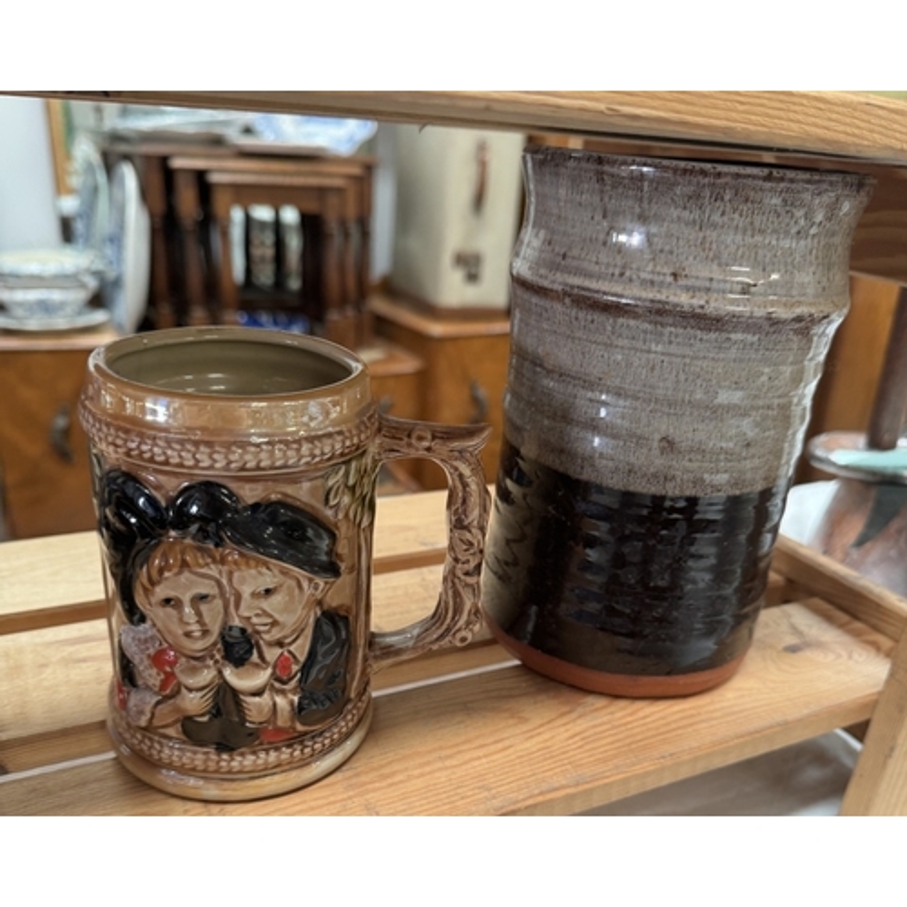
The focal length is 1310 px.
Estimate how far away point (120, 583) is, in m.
0.44
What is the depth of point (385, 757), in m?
0.49
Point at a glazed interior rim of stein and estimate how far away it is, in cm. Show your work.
Pixel: (229, 381)
Opposite edges: (91, 374), (367, 385)
Size in the image = sqrt((367 - 91)^2 + (385 - 374)^2) = 276 px
Physical size: about 9.8 cm
Depth = focal length * physical size / size in the image = 1310 * 9.8 / 276 = 46.5 cm
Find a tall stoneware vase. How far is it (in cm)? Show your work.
Pixel: (657, 409)
Opposite edges: (597, 686), (711, 164)
Size in the image = sqrt((711 - 597)^2 + (686 - 164)^2) = 534 px
Physical size: about 19.8 cm
Depth = focal length * physical size / size in the image = 1310 * 19.8 / 534 = 48.6 cm
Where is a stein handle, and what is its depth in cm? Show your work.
Pixel: (459, 534)
Opposite edges: (436, 648), (448, 427)
Size in the image = sqrt((448 - 436)^2 + (648 - 427)^2) = 221 px
Physical size: about 8.0 cm
Depth = focal length * physical size / size in the image = 1310 * 8.0 / 221 = 47.4 cm
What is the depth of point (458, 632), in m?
0.49
